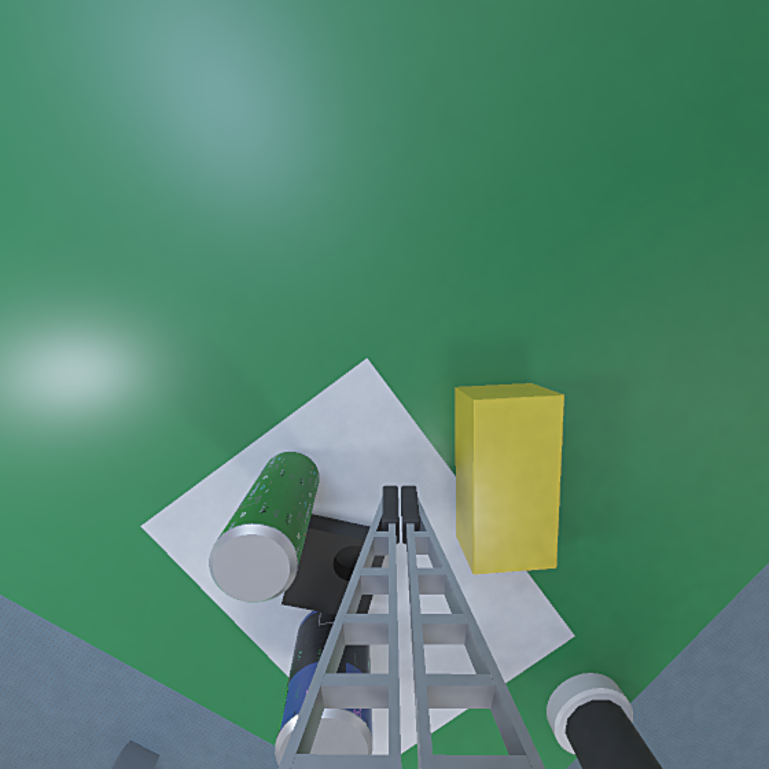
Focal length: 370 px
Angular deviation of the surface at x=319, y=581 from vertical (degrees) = 90 deg
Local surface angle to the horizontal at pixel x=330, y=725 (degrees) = 1 deg
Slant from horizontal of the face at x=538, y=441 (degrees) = 0 deg
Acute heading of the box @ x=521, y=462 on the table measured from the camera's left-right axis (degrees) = 88 deg
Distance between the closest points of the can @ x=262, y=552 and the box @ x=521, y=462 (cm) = 13.2cm
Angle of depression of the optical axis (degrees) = 80 deg
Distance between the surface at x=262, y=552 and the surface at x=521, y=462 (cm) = 20.5cm
